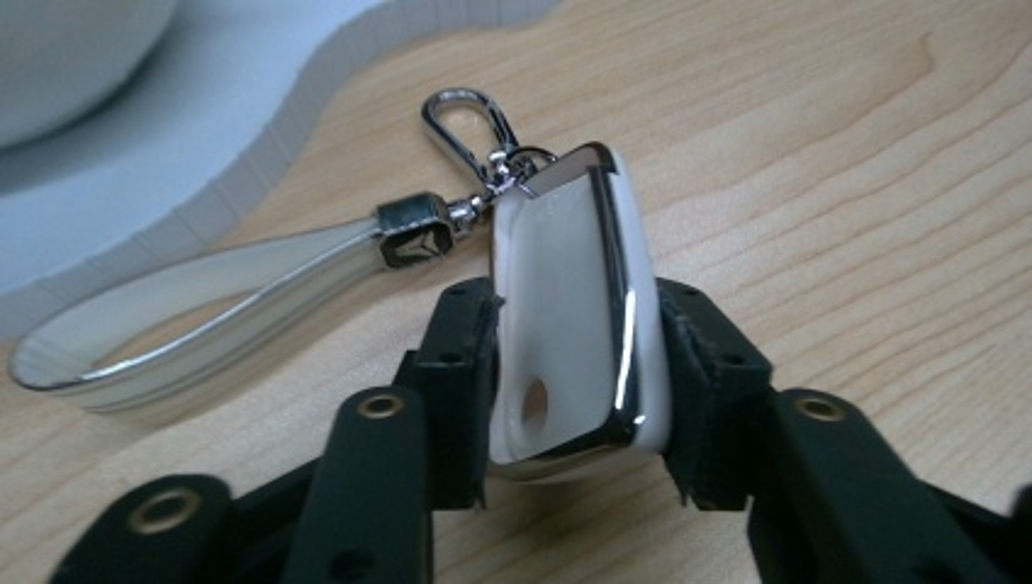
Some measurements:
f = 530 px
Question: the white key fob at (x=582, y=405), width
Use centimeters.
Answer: 2.8 cm

